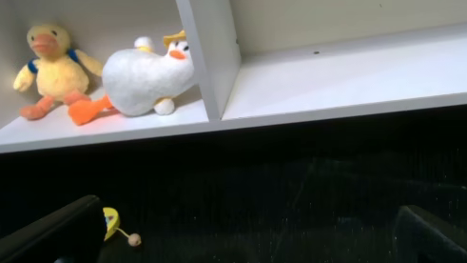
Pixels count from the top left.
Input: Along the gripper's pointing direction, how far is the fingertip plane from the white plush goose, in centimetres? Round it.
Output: 24
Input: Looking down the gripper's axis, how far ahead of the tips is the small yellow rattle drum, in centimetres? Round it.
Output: 16
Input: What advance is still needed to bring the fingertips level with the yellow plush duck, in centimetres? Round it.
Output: 32
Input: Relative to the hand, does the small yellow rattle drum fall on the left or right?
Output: left
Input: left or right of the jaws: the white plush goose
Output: left
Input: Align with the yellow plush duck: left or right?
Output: left
